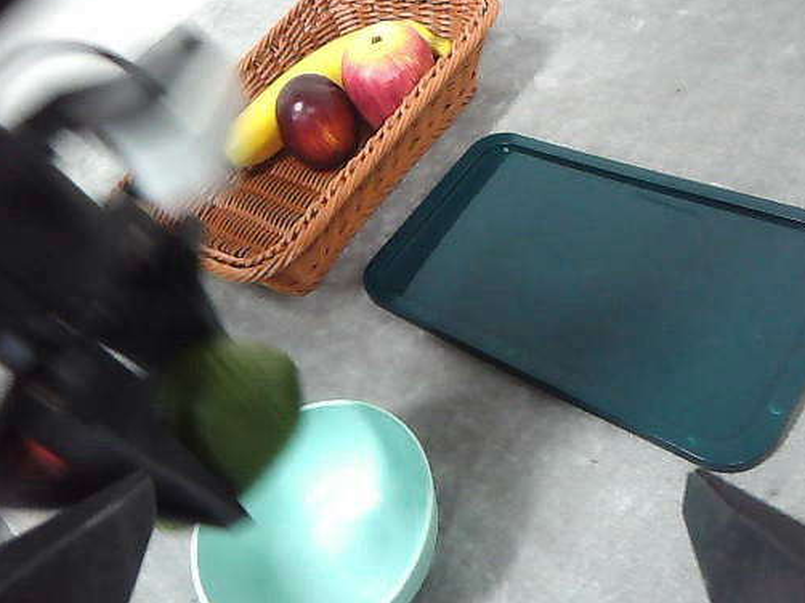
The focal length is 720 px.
> How far off is the dark tray near column 631, row 299 from whoever took this picture?
A. 83.9 centimetres B. 170.7 centimetres C. 41.2 centimetres D. 347.3 centimetres
C
> For alignment with the dark tray near column 631, row 299, what lateral step should the arm take?
A. left: 12.1 centimetres B. right: 12.1 centimetres
B
